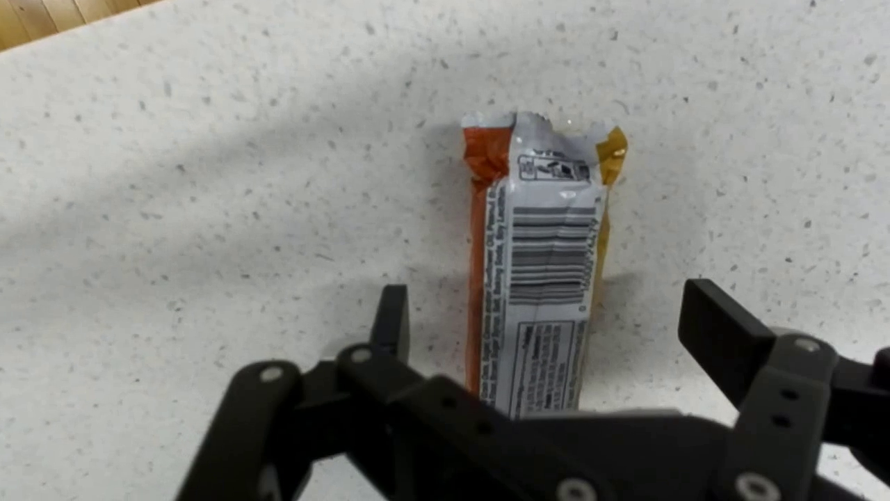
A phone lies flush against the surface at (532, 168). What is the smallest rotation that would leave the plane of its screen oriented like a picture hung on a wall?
42 degrees
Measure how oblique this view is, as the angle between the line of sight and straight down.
25 degrees
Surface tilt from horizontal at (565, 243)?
3 degrees
